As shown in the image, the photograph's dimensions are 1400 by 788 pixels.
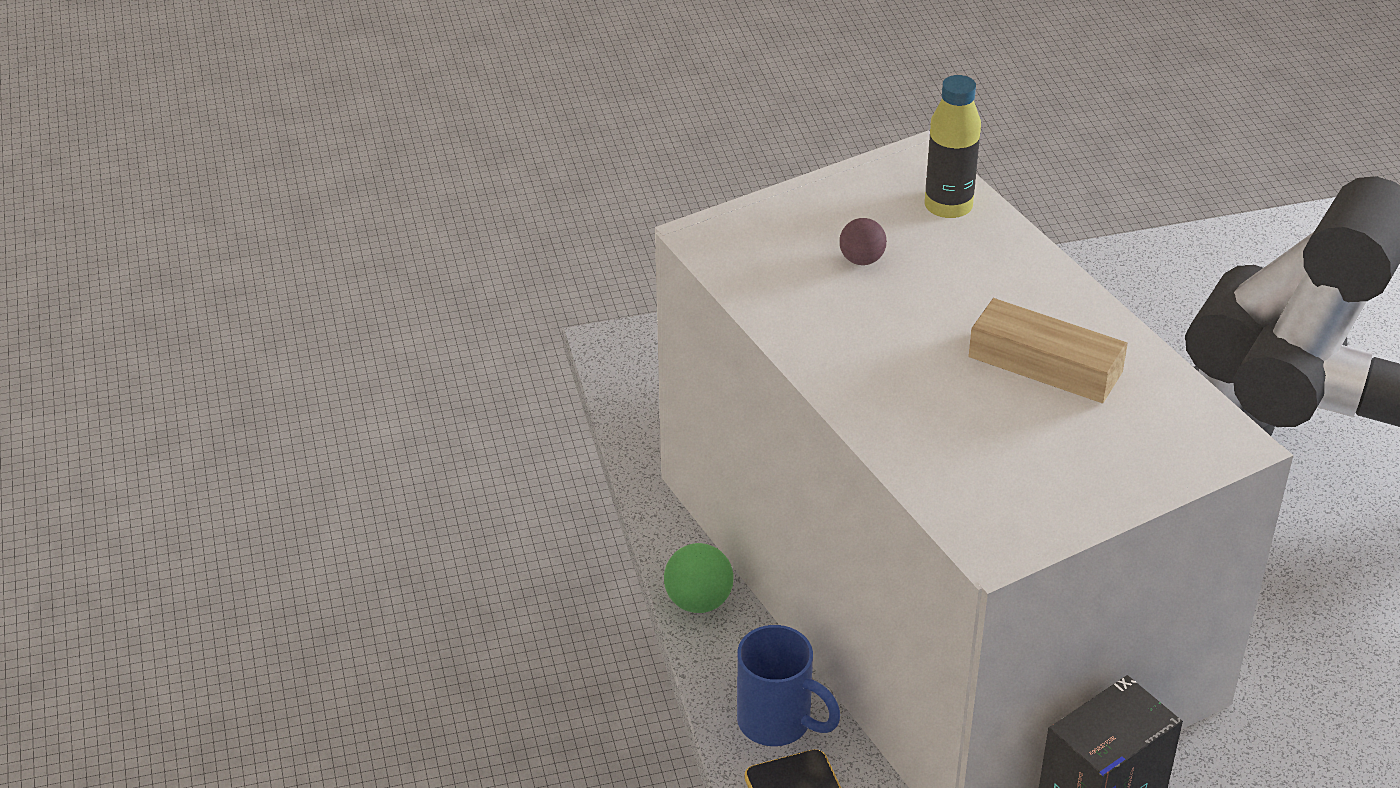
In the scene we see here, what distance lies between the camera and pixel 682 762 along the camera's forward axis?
9.528 ft

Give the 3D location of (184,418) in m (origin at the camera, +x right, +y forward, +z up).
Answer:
(-0.814, 3.414, -0.039)

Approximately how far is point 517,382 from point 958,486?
5.888 ft

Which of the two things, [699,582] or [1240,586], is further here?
[699,582]

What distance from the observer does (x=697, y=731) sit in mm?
1969

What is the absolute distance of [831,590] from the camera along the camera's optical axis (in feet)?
6.31

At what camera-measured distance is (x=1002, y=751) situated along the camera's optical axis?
1.82 meters

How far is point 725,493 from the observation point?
2.07 meters

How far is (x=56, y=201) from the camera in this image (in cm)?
383.5

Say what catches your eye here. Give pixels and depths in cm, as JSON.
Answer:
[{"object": "mug", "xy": [783, 696], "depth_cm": 191.0}, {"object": "bottle", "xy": [953, 150], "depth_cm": 196.1}]

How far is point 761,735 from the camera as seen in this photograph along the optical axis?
1.95m

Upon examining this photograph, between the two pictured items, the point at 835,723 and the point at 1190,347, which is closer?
the point at 835,723

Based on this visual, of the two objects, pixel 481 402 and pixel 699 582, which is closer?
pixel 699 582

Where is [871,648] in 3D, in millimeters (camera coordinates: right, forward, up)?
(150, 1888, -222)

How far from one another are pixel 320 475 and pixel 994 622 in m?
1.82

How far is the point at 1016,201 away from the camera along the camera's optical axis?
3817 mm

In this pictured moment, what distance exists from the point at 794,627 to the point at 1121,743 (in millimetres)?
374

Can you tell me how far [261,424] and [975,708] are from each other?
6.211 feet
